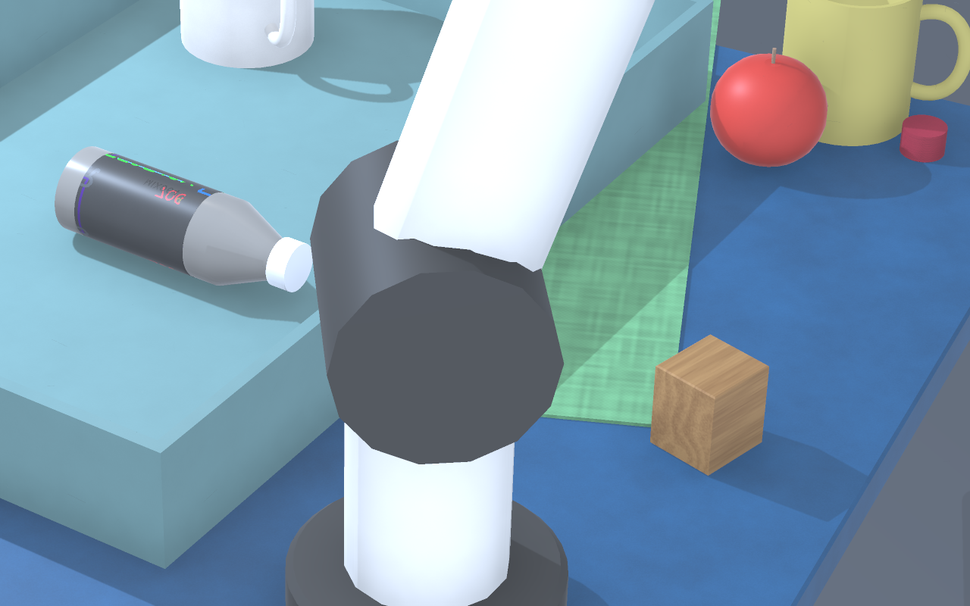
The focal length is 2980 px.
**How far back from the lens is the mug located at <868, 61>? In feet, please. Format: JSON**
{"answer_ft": 6.3}

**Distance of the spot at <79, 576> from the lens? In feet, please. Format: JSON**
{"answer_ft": 5.1}

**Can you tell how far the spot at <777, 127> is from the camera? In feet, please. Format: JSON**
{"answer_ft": 6.2}

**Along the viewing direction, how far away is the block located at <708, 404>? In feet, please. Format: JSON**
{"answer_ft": 5.3}

